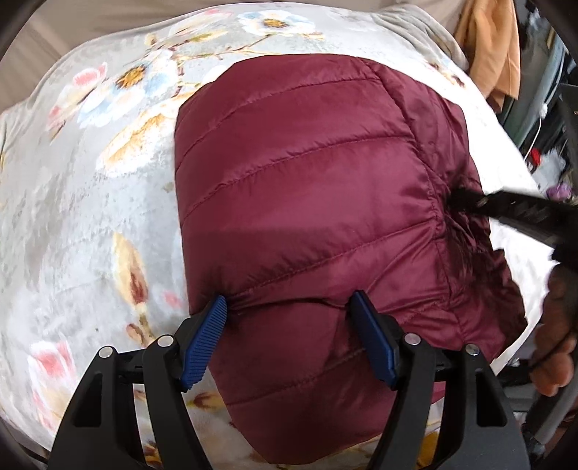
what depth is the spot at (225, 282) at
Answer in centimeters. Roughly is fine. Return JSON.
=> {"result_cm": 11}
How far is it from the spot at (344, 145) over to the spot at (134, 232)? Answer in centimeters. Roughly is fine. Return JSON.
=> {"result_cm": 20}
does the spot at (134, 232) sit closer to the lens than the spot at (123, 84) does
Return JSON.
=> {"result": true}
Distance of the spot at (344, 145) from the lens? Answer in centimeters. Roughly is fine. Return JSON.
=> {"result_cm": 11}
Distance of the spot at (271, 377) from camera < 20cm? Return JSON.
=> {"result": true}
how far apart the spot at (123, 84) and the spot at (271, 377)
Answer in centimeters. Roughly is fine. Return JSON.
=> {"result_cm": 52}
